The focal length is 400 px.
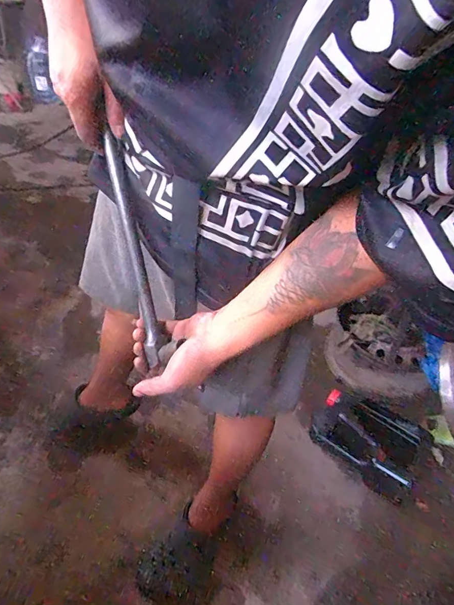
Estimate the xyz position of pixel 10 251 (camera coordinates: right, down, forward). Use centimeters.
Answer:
(-96.9, -22.9, 178.3)

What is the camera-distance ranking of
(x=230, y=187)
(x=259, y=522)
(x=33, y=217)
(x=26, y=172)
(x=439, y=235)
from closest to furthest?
(x=439, y=235), (x=230, y=187), (x=259, y=522), (x=33, y=217), (x=26, y=172)

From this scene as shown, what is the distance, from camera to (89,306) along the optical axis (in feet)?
4.646

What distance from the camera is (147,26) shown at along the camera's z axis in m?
0.253

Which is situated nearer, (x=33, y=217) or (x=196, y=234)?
(x=196, y=234)

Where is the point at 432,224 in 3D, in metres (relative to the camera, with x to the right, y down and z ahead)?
(0.134, -0.051, 0.258)

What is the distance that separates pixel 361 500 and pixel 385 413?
275 mm

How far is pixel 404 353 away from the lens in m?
1.157

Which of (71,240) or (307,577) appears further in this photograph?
(71,240)

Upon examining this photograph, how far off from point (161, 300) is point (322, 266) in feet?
0.825

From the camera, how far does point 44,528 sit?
2.785 ft

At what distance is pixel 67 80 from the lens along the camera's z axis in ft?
1.178

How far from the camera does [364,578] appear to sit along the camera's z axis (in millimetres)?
820

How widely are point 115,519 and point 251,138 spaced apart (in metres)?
0.868

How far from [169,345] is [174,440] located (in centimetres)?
63.1

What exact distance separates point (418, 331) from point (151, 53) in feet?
3.604

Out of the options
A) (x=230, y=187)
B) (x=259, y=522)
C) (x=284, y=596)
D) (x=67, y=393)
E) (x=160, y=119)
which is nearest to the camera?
(x=160, y=119)

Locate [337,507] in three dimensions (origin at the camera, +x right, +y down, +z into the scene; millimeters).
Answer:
(265, 489, 948)

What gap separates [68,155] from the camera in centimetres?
245.1

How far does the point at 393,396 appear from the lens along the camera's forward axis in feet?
3.785

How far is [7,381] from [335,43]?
1208 millimetres

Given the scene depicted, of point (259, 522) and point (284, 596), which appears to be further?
point (259, 522)

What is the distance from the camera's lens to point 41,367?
1180 millimetres
